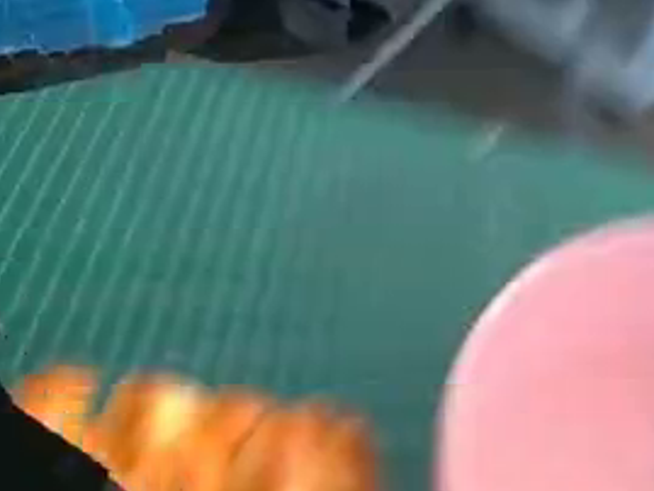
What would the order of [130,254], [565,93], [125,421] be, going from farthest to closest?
[565,93] → [130,254] → [125,421]

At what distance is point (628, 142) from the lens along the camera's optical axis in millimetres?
1508

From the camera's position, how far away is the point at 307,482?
0.258 meters

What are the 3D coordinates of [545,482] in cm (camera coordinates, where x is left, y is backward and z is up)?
(-6.2, -29.0, -6.8)

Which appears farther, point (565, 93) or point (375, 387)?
point (565, 93)

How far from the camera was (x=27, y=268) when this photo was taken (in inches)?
13.63

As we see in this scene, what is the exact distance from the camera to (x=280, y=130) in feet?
1.432

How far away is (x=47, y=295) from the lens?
340 mm

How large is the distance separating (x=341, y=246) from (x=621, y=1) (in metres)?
1.261

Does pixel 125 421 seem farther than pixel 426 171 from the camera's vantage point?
No

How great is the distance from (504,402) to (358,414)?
0.269 ft

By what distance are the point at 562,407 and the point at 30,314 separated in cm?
18.0

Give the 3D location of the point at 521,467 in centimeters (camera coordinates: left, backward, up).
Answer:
(-5.4, -27.9, -6.2)

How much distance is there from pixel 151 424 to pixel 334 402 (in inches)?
3.55

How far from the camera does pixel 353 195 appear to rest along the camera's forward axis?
16.37 inches

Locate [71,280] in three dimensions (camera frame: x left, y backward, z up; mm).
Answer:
(95, -348, -13)

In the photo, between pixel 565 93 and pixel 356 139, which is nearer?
pixel 356 139

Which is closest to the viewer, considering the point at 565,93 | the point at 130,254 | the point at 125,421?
the point at 125,421

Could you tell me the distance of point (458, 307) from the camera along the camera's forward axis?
0.382m

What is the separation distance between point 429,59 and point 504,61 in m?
0.134

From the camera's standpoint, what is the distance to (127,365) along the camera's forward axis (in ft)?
1.074

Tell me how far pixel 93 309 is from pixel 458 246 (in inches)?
6.12

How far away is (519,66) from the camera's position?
1602 millimetres
